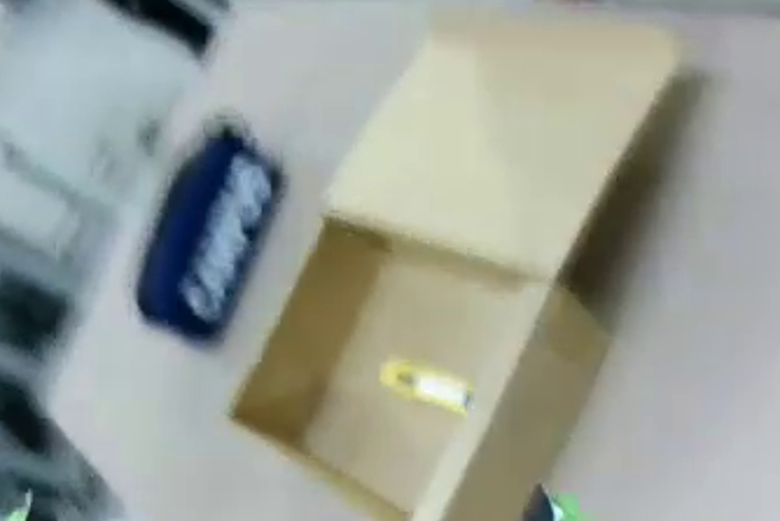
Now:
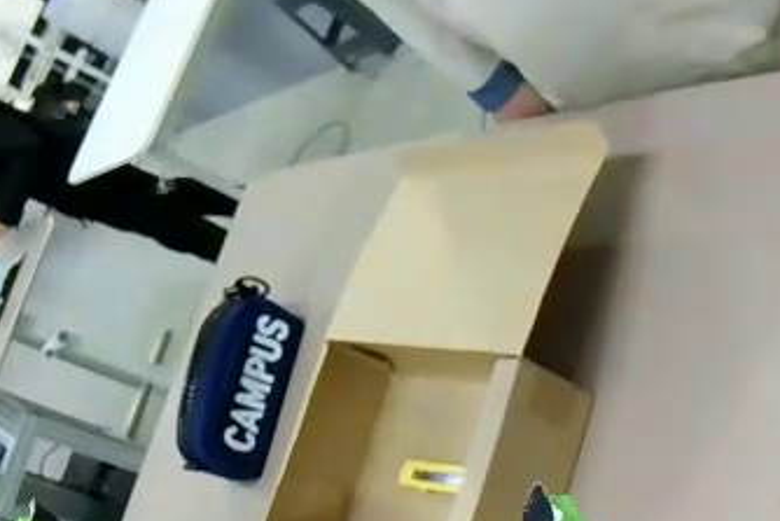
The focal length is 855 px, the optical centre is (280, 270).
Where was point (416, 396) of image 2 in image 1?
[410, 288]
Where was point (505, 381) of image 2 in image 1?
[531, 307]
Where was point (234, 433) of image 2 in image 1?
[198, 294]
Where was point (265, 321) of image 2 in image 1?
[245, 169]
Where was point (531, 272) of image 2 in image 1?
[578, 189]
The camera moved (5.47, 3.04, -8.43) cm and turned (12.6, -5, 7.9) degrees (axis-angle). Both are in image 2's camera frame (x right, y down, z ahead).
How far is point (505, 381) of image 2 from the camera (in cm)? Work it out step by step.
Match in image 1: (531, 307)
Lens distortion: too large to triangulate
Depth ≈ 54.8 cm
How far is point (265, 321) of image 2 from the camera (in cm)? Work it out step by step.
Match in image 1: (245, 169)
Lens distortion: small
With the camera's turn undone = (245, 169) rotated by (-12.6, 5, -7.9) degrees = (319, 358)
Shift in x = 319 - 265 = 54 px
Pixels from centre = 319 - 280 = 39 px
Depth = (focal length · move right - pixels from centre · move ahead) / shift = (855 · 5.47 - 39 · (-8.43)) / 54 = (4676.85 - (-328.77)) / 54 = 5005.62 / 54 = 92.7 cm
